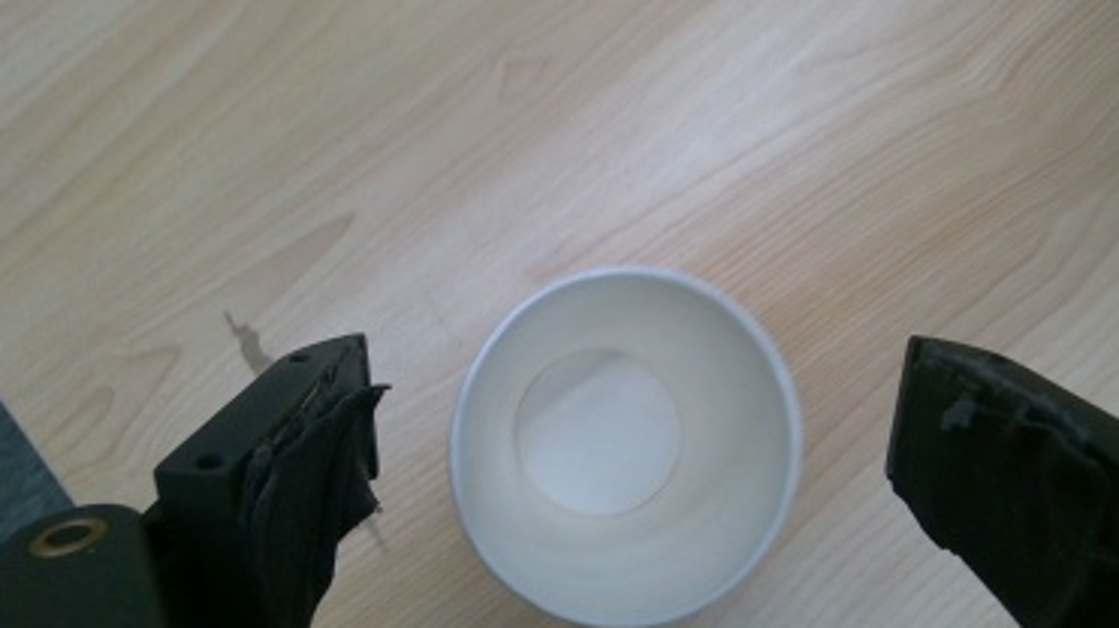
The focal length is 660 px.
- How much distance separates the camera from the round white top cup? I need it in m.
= 0.212
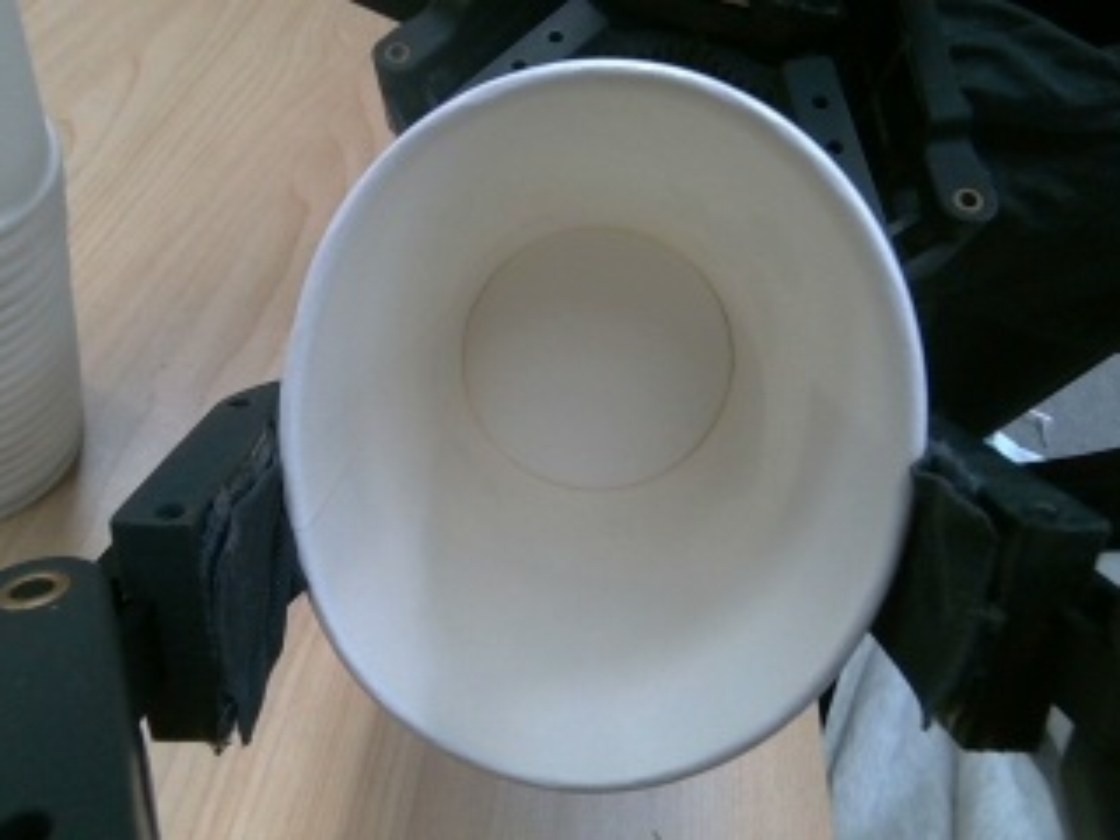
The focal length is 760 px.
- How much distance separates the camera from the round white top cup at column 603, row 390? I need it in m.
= 0.146
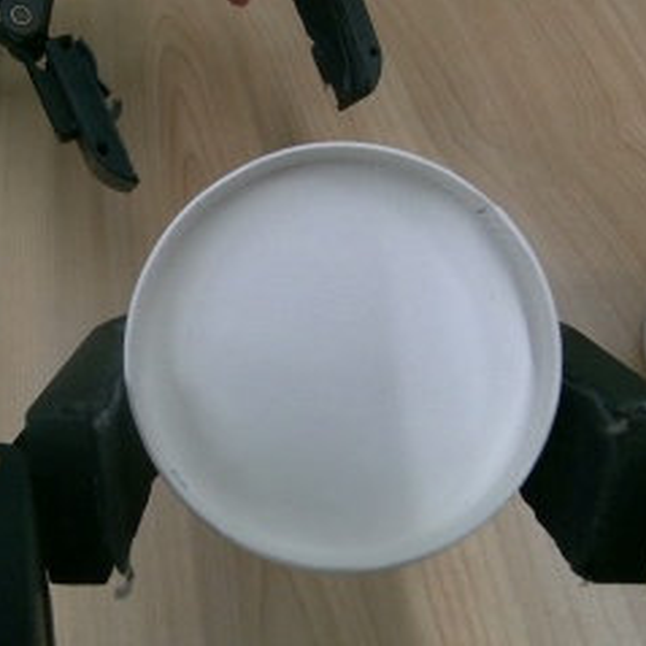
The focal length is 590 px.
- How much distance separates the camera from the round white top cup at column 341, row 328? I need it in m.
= 0.080
